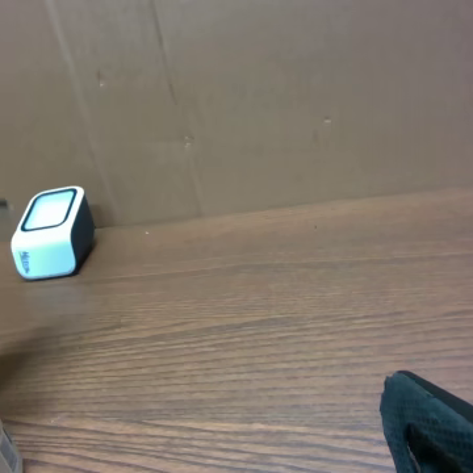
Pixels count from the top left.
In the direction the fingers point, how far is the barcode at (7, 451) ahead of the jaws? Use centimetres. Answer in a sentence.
I'd say 12.9 centimeters.

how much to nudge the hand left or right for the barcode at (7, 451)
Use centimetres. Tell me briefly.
11.9 centimeters left, approximately.

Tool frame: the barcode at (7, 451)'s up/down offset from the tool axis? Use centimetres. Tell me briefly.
Estimate: 18.3 centimeters down.

